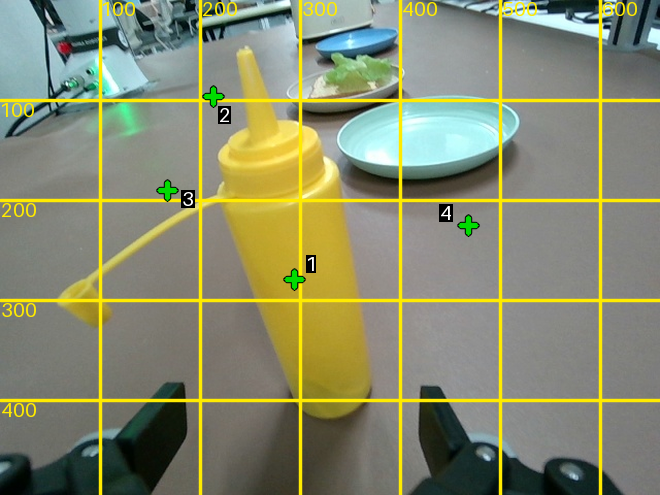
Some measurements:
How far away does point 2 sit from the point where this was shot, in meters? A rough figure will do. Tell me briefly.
Somewhere near 0.84 m.

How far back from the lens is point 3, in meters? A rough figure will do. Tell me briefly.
Maybe 0.50 m.

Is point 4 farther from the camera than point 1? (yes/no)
yes

